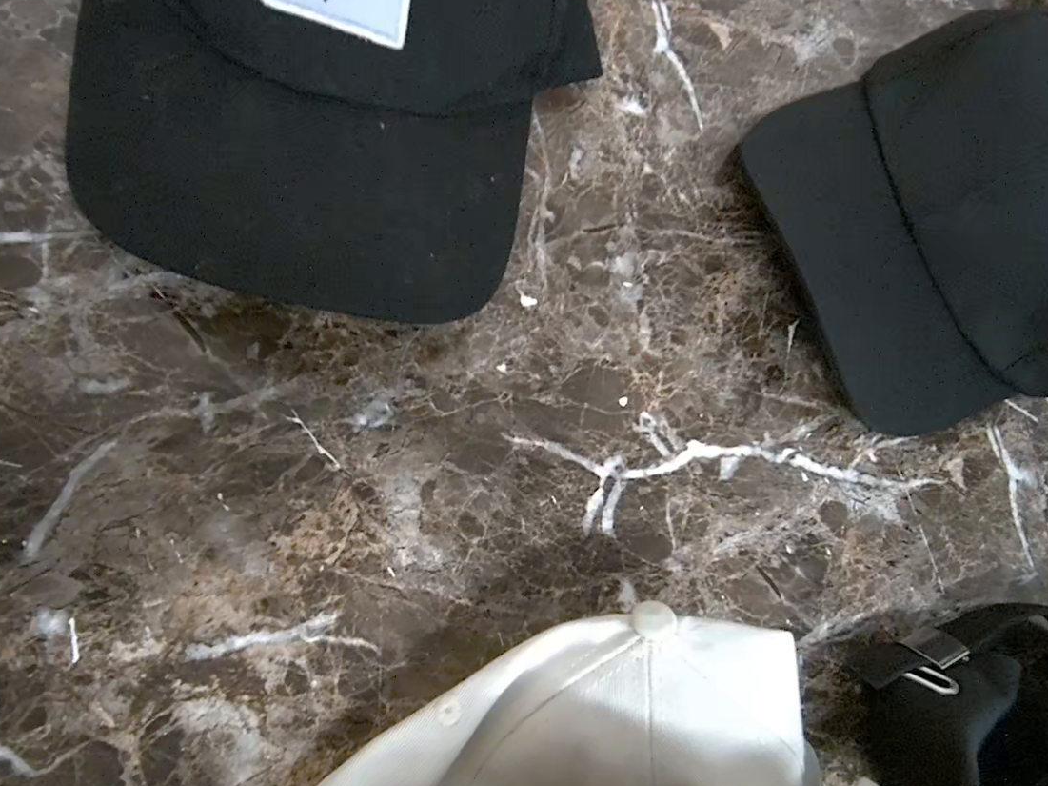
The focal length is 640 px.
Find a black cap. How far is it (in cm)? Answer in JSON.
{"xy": [317, 50], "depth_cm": 21.7}
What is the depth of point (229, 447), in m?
0.22
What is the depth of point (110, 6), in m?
0.22
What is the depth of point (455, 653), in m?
0.23
